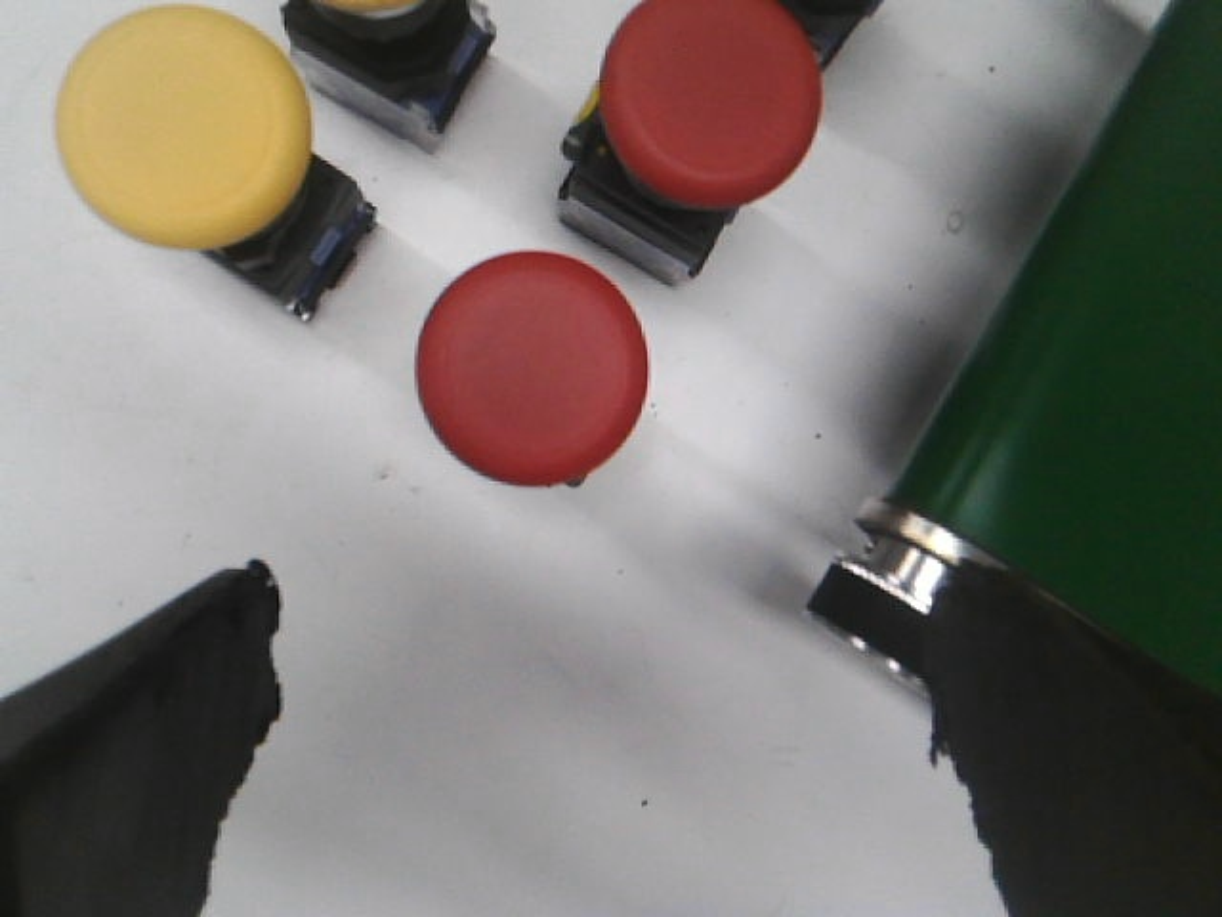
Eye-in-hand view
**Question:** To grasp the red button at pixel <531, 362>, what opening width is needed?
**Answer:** 3.7 centimetres.

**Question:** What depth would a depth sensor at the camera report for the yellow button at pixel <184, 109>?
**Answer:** 14.5 centimetres.

